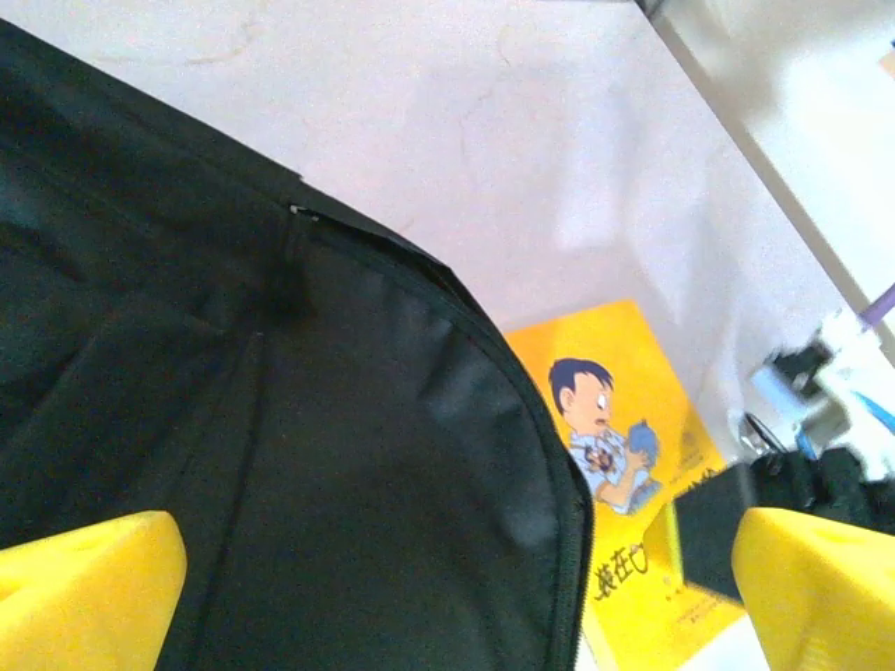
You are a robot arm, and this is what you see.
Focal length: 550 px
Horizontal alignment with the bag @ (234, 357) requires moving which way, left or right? Hmm, left.
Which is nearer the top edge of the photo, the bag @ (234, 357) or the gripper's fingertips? The bag @ (234, 357) is closer to the top edge than the gripper's fingertips.
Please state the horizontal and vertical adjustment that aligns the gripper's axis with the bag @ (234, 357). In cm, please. Move the gripper 9.2 centimeters left and 3.6 centimeters down.
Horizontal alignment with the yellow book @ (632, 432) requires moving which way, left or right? Hmm, right.
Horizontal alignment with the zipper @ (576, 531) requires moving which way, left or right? Hmm, right.
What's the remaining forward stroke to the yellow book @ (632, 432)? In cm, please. About 23.4 centimeters along the axis.
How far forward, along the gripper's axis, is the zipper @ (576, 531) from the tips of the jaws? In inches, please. 4.3 inches forward.
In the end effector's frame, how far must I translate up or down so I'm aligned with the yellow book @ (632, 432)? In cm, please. Go 14.6 centimeters down.
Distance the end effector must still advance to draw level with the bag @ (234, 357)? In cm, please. 13.2 centimeters along the approach axis.
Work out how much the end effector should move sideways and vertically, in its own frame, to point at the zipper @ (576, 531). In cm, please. Move 5.3 centimeters right and 10.8 centimeters down.
